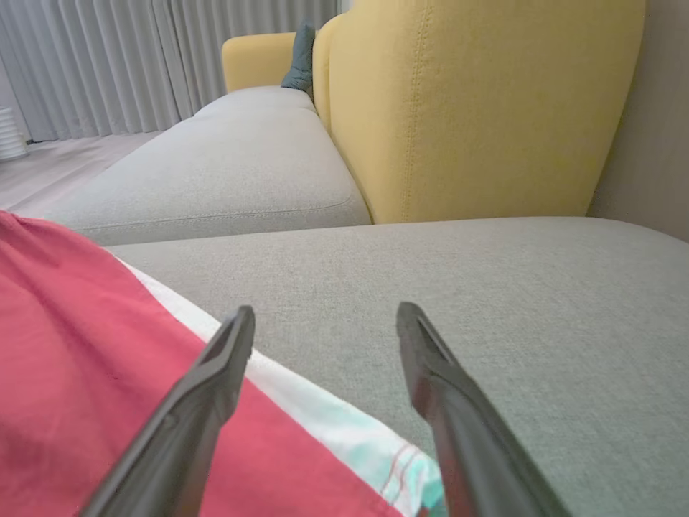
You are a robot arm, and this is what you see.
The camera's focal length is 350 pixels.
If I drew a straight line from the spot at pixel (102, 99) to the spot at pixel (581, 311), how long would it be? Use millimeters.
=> 4109
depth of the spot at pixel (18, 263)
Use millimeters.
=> 192
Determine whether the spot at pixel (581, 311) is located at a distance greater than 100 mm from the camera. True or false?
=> True
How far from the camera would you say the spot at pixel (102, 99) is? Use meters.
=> 3.210
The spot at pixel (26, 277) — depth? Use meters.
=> 0.189
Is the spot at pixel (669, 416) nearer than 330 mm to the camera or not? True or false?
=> True
